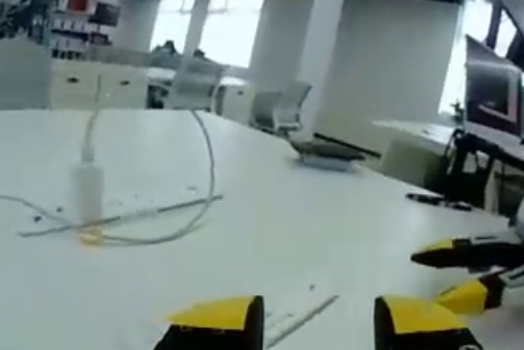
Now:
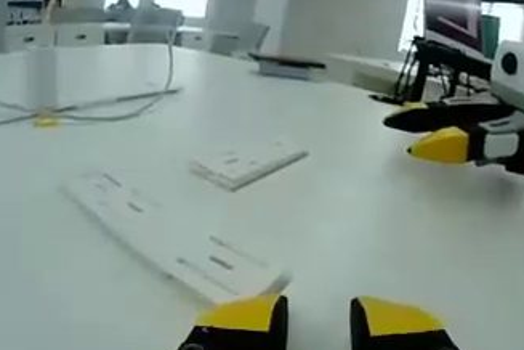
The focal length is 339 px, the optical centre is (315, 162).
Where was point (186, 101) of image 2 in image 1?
[229, 211]
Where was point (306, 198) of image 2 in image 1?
out of view
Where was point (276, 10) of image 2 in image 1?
[320, 68]
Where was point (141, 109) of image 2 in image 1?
[184, 229]
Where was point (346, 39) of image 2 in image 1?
[388, 99]
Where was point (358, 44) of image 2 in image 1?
[399, 104]
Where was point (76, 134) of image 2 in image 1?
[121, 257]
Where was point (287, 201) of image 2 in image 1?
out of view
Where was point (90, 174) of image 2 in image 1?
[139, 317]
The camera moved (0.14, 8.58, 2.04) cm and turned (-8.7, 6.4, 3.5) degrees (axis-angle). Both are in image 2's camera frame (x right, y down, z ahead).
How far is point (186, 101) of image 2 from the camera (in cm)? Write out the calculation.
Match in image 1: (229, 211)
Lens distortion: too large to triangulate
Depth ≈ 39.4 cm
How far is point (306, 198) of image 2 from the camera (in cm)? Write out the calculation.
Match in image 1: out of view, so can't triangulate
Depth ≈ 23.3 cm
